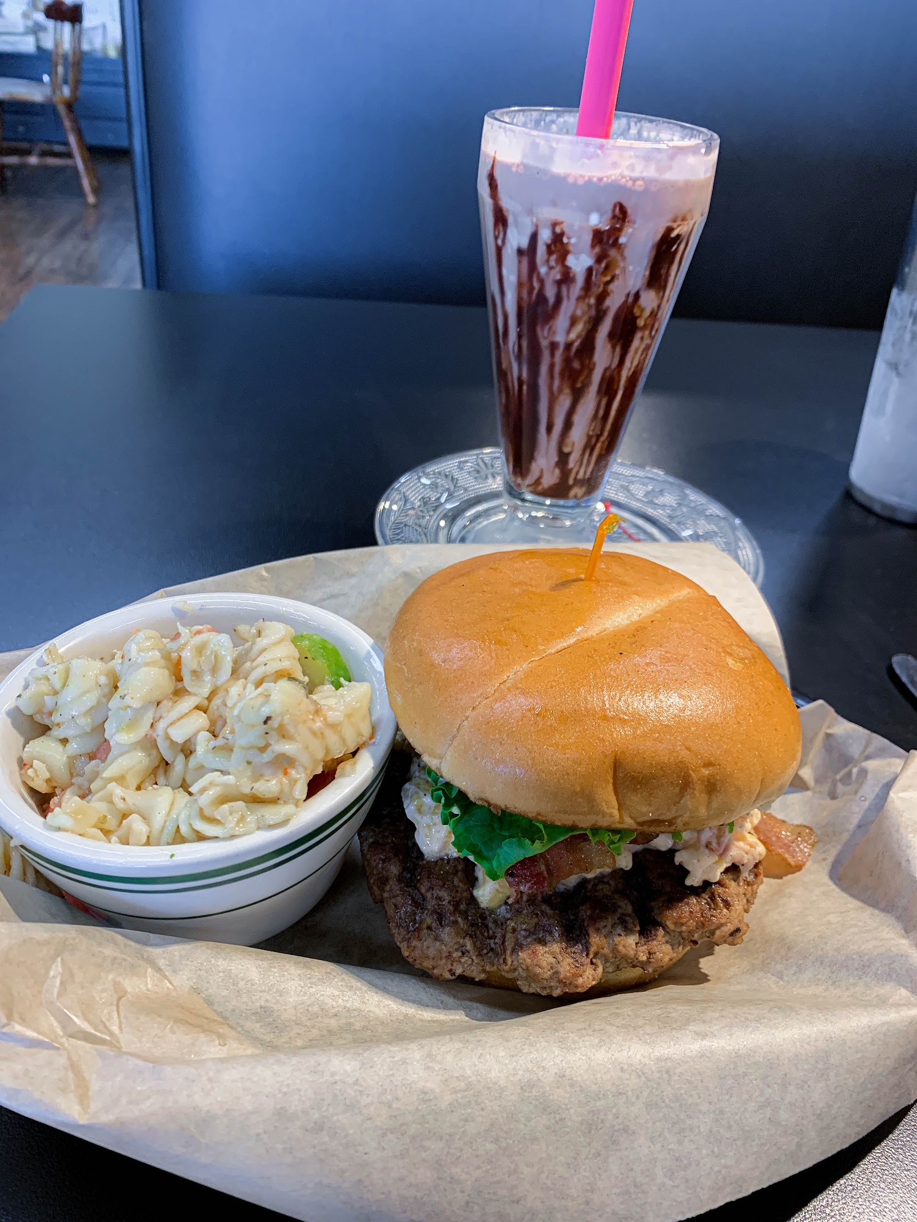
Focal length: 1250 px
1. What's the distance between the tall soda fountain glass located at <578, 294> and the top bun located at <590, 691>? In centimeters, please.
I'd say 16.9 centimeters.
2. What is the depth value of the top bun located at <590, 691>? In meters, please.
It's 0.337 meters away.
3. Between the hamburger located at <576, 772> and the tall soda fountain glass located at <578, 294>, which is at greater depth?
The tall soda fountain glass is more distant.
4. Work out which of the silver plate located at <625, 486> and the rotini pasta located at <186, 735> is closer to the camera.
That would be the rotini pasta.
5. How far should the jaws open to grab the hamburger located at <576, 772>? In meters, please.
Looks like 0.119 meters.
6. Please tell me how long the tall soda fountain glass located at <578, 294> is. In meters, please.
0.154 meters.
